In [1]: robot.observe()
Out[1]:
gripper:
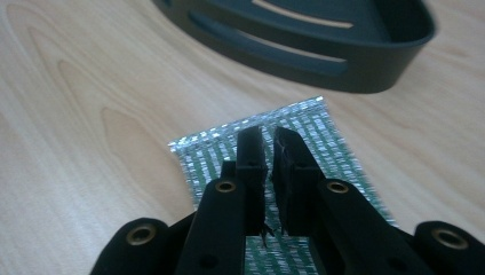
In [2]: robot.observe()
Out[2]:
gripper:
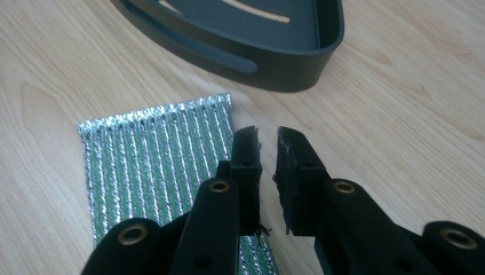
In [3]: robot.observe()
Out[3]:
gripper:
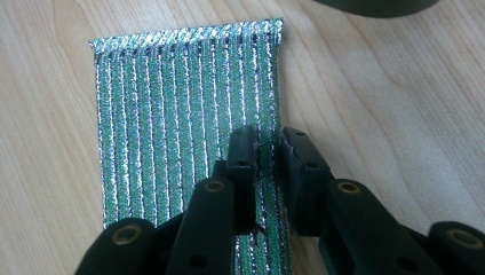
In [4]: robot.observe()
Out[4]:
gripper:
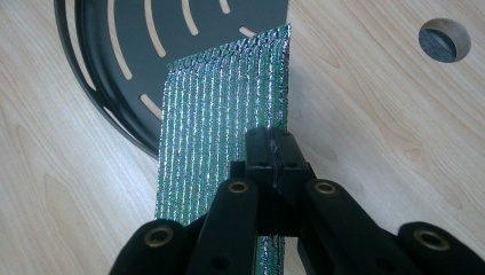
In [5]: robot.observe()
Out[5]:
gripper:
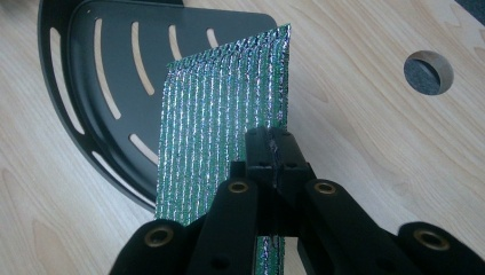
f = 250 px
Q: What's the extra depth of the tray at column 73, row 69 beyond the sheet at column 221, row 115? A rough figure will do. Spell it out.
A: Eleven centimetres.
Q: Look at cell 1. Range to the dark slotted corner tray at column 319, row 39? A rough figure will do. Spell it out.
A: Fourteen centimetres.
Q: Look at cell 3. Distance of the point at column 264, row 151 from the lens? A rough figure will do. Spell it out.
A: Ten centimetres.
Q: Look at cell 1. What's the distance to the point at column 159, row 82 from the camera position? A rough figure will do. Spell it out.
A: Seventeen centimetres.
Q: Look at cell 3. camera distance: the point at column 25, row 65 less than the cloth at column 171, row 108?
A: No.
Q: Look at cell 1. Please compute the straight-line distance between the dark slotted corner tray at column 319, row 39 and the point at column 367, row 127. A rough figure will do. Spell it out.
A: Six centimetres.
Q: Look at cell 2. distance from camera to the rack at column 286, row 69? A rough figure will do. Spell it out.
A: Sixteen centimetres.
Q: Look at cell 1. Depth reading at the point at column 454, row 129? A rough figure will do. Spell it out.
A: Sixteen centimetres.
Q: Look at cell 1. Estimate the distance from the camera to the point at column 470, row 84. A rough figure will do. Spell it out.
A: Eighteen centimetres.
